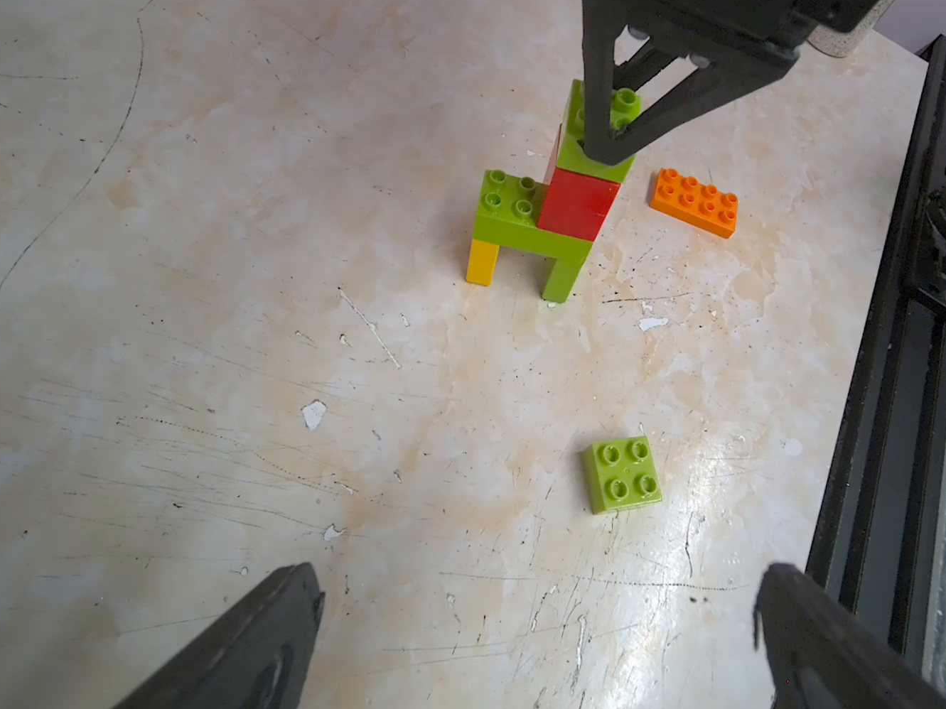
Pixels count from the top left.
Question: how much do we shift the wrist sideways to center the fingers on the yellow leg at column 482, row 261
Report lengths in cm.
Answer: left: 2.6 centimeters

Question: How far away from the fingertips is the loose lime-green lego brick at column 621, row 474 in cm?
Answer: 15.5 centimeters

Question: Forward distance along the gripper's pointing direction, fingertips to the yellow leg at column 482, row 261 in cm?
Answer: 19.9 centimeters

